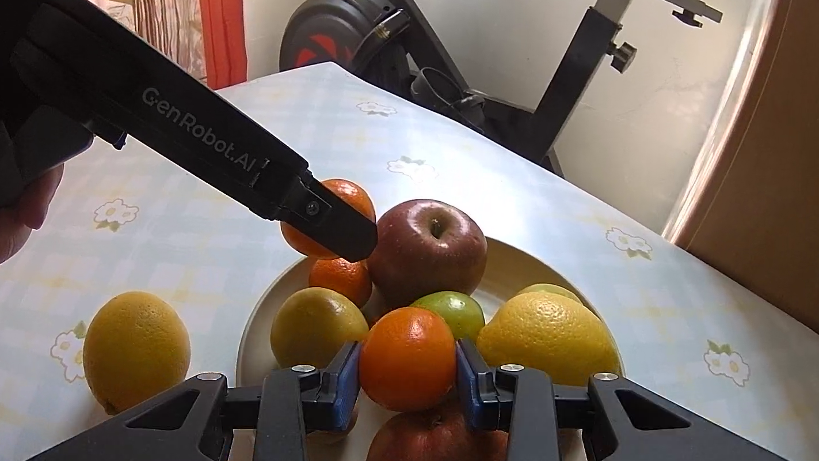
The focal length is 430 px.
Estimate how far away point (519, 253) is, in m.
0.267
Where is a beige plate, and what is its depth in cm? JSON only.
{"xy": [512, 271], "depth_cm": 26.7}
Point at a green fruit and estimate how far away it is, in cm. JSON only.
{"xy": [457, 309], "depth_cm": 19.6}
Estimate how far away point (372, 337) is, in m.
0.132
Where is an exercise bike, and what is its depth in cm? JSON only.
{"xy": [365, 23], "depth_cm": 88.5}
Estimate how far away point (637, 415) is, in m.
0.074
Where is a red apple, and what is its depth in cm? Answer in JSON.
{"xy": [432, 247], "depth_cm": 21.7}
